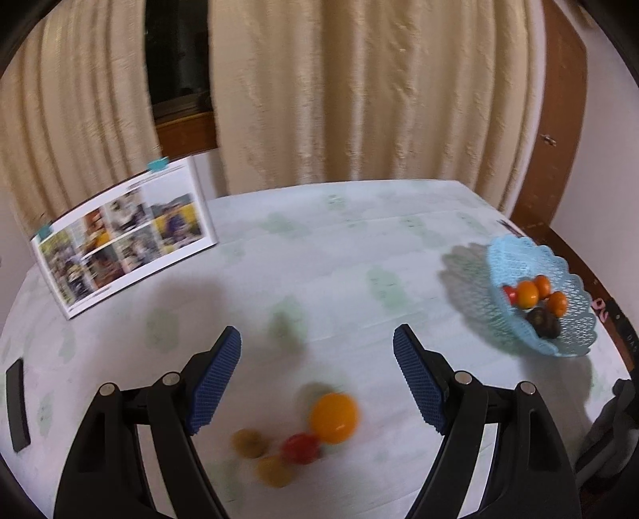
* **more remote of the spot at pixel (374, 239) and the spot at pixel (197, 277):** the spot at pixel (374, 239)
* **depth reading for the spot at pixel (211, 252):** 13 inches
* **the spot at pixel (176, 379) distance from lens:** 3 inches
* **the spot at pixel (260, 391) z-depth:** 8 inches
